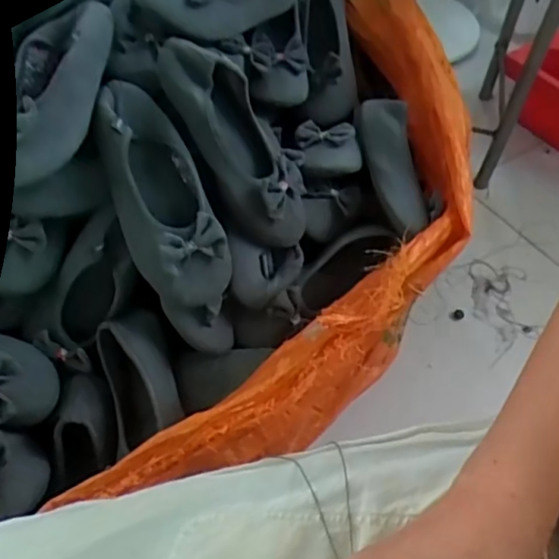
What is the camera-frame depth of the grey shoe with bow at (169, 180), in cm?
61.7
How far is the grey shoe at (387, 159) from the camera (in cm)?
74.0
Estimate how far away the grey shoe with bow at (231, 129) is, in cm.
64.5
